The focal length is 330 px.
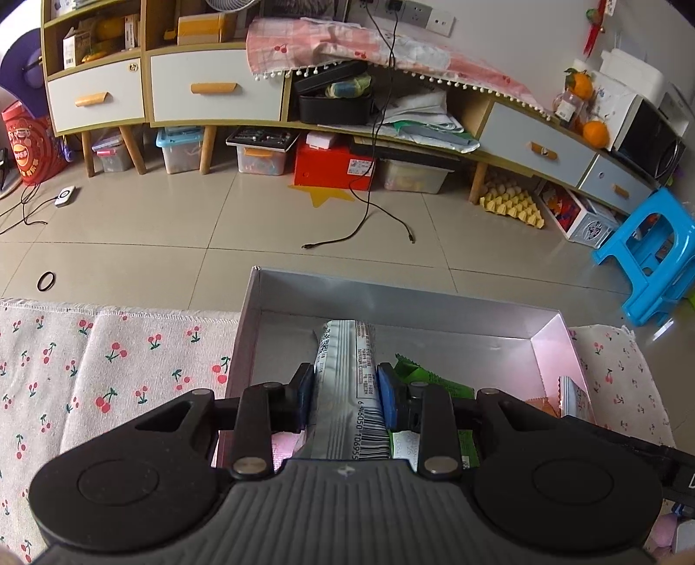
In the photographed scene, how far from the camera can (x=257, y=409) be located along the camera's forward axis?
0.281ft

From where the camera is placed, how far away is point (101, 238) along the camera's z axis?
0.65 m

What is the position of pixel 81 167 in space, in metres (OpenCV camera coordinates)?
(-0.943, -0.461, 0.804)

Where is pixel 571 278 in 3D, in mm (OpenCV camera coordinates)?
(765, -56, 896)

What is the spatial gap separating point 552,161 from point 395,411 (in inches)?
42.17

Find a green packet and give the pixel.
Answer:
(446,386)

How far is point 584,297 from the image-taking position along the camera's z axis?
859 mm

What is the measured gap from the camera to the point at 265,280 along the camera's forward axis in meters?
0.19

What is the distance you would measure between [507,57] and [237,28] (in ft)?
2.81

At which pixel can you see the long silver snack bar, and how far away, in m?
(345, 369), 0.139 m

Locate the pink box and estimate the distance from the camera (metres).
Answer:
[558,348], 0.226 metres

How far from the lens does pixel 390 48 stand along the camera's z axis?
0.61 metres

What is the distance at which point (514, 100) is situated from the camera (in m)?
0.67

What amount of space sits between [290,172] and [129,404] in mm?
862

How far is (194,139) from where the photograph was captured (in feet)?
2.52

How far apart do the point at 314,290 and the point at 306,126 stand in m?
0.70

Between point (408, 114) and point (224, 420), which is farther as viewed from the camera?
point (408, 114)

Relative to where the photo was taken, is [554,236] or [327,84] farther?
[554,236]

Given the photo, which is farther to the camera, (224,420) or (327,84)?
(327,84)

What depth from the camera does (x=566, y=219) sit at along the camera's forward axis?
104.2 centimetres
